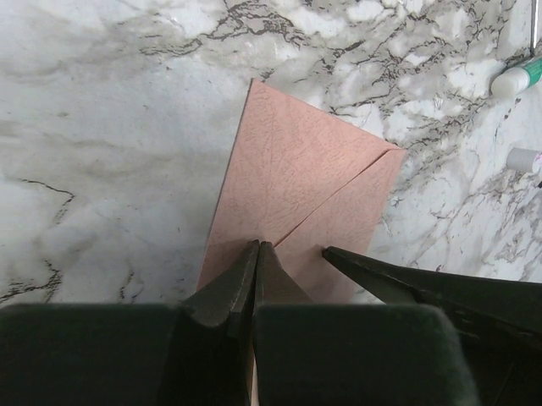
The distance from the camera to the surface at (488, 216) is 308 millimetres.
From the lens, the green cap at (517, 76) is about 230 millimetres away.
For the surface at (188, 259) versus the surface at (521, 222), closer to the camera is the surface at (188, 259).
Seen from the camera, the surface at (91, 81) lies at a depth of 100 millimetres.
The nearer to the camera, of the surface at (351, 21) and the surface at (231, 374), is the surface at (231, 374).
Relative to the camera, the surface at (346, 179) sits at a depth of 177 millimetres.
